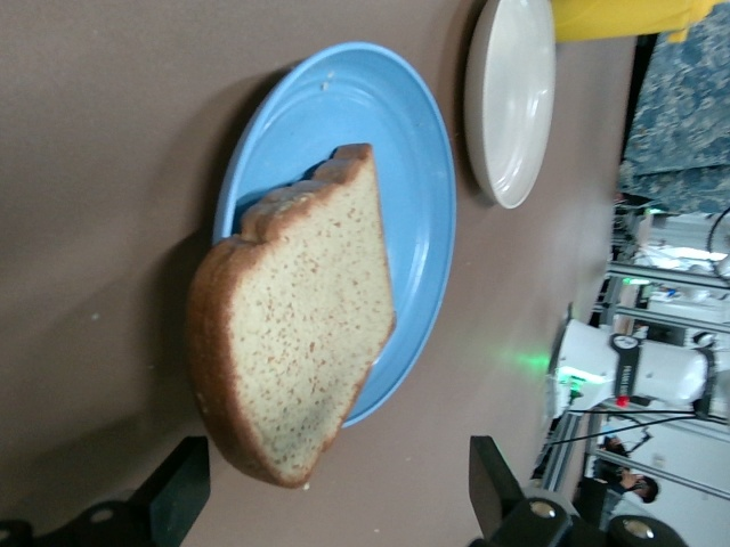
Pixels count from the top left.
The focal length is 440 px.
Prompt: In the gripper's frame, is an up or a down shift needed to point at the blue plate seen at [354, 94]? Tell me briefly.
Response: It's up in the gripper's frame.

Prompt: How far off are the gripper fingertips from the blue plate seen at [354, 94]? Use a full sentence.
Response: Measured at the fingertips, my distance to the blue plate seen at [354, 94] is 17.7 centimeters.

